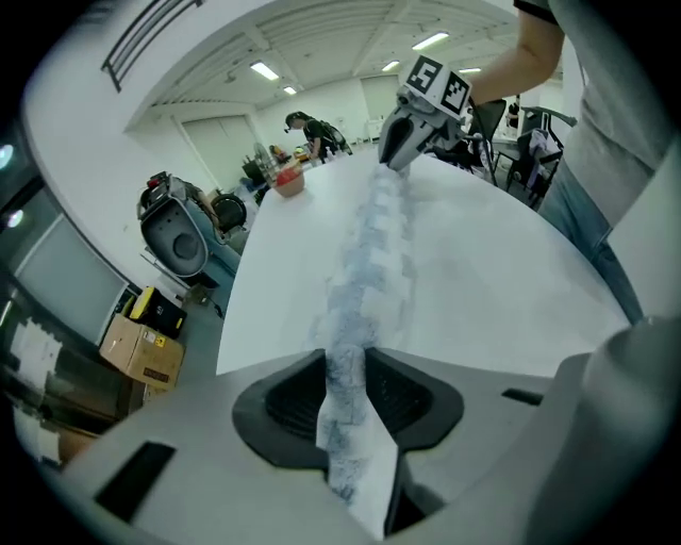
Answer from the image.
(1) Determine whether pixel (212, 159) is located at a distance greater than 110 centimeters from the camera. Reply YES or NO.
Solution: YES.
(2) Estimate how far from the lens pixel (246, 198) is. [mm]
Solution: 2682 millimeters.
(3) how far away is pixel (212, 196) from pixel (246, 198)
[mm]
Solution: 692 millimeters.
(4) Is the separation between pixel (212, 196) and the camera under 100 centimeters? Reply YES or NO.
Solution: NO.
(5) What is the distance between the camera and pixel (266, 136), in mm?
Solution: 4619 millimeters.
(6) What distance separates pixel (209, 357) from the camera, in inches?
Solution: 42.5 inches.
